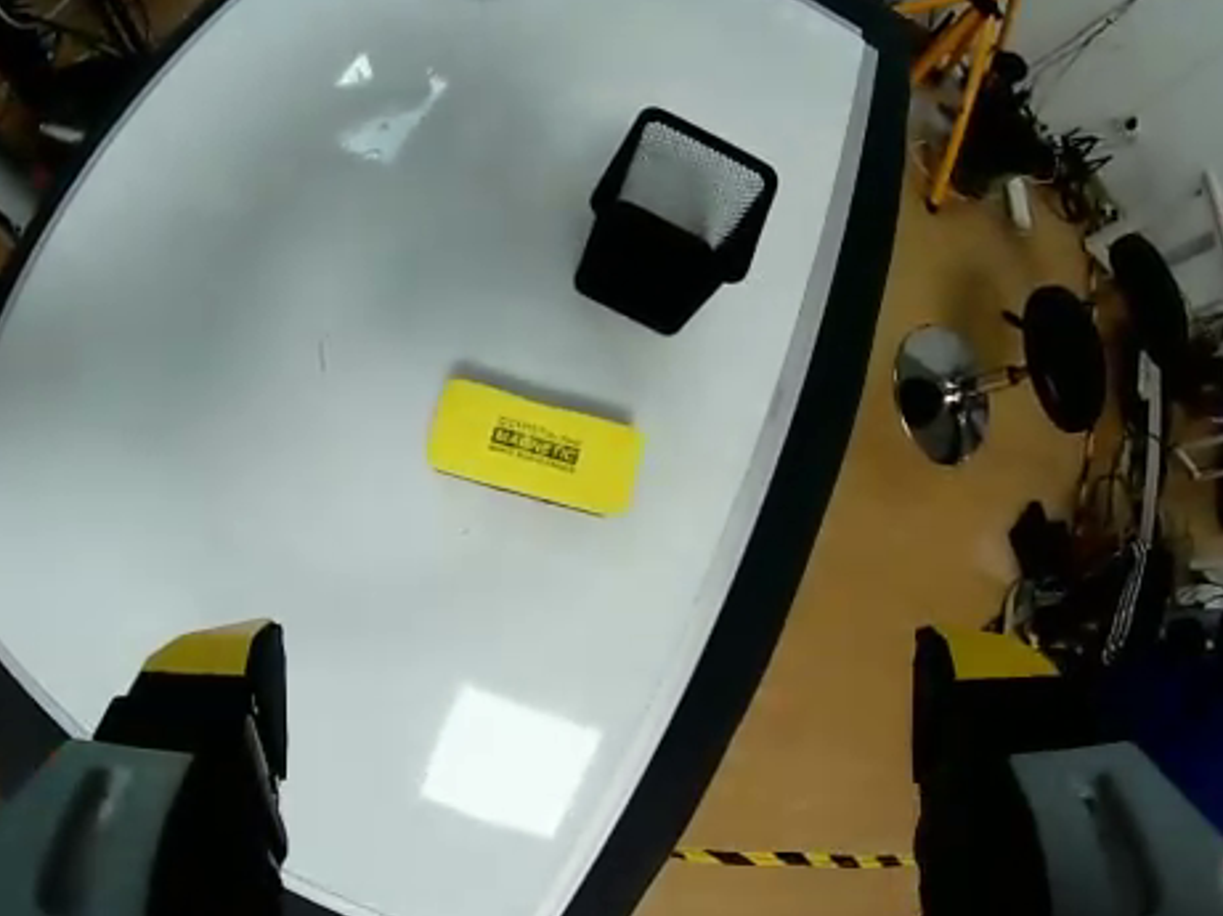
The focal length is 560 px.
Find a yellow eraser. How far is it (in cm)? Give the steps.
Position in the image: (500, 439)
Opposite edges: (436, 421), (636, 476)
Apparent size = sqrt((636 - 436)^2 + (476 - 421)^2) = 207 px
Physical size: about 10.8 cm
Distance from the camera = focal length * physical size / apparent size = 560 * 10.8 / 207 = 29.2 cm
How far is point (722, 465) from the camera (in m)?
0.330
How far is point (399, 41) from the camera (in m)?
0.358
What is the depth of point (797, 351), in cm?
35.5
